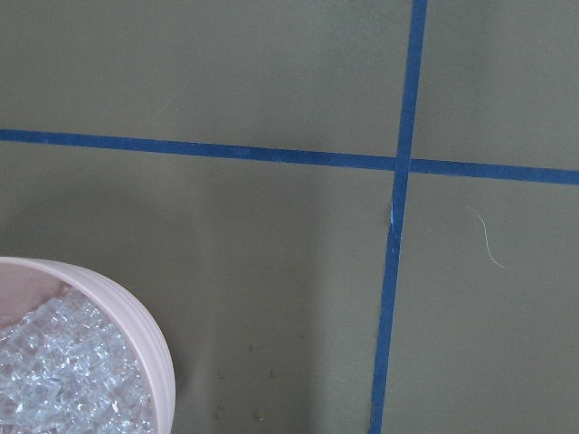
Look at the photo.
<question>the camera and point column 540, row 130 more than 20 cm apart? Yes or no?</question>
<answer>yes</answer>
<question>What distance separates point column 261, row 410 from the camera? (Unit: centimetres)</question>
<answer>33.6 cm</answer>
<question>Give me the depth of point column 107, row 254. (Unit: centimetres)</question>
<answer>34.7 cm</answer>
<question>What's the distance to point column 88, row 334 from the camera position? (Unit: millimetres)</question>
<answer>305 mm</answer>
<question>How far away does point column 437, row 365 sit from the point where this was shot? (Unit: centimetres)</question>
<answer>31.7 cm</answer>
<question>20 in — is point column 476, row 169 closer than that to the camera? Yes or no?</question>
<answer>yes</answer>
